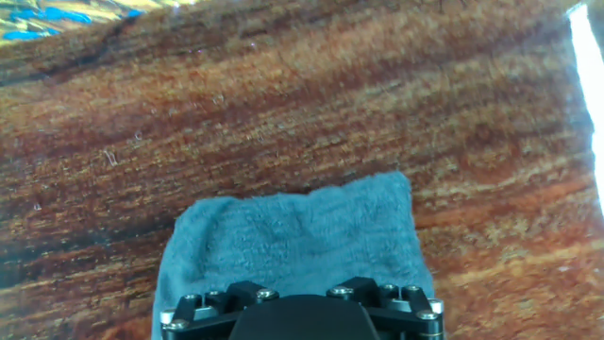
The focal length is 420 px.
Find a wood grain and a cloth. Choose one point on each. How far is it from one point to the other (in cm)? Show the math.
Wood grain: at (242, 98), depth ≈ 31.8 cm
Cloth: at (293, 242), depth ≈ 29.3 cm
Gap in the image plane ≈ 11.0 cm
Depth gap = 31.8 - 29.3 = 2.5 cm
Distance = sqrt(gap in the image plane^2 + depth gap^2) = sqrt(11.0^2 + 2.5^2) = 11.3 cm
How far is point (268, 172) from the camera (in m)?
0.316
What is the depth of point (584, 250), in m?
0.318
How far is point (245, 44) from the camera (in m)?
0.320
